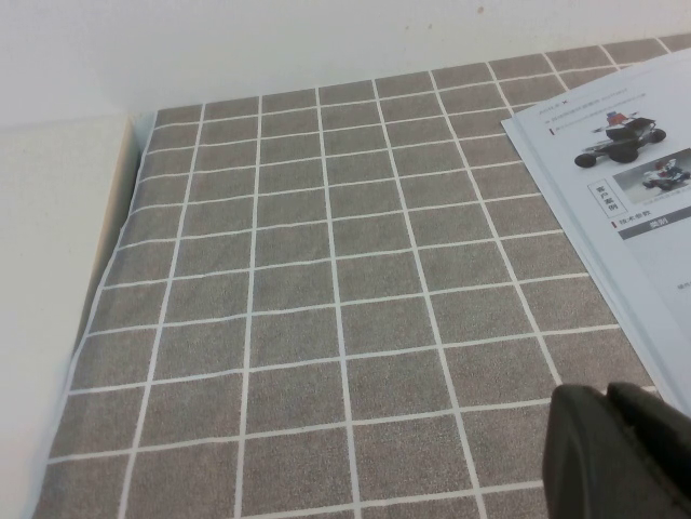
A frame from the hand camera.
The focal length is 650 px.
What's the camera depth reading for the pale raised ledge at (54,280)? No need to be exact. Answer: 36 centimeters
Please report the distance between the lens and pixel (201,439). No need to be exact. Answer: 28 centimeters
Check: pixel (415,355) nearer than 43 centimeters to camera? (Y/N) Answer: Y
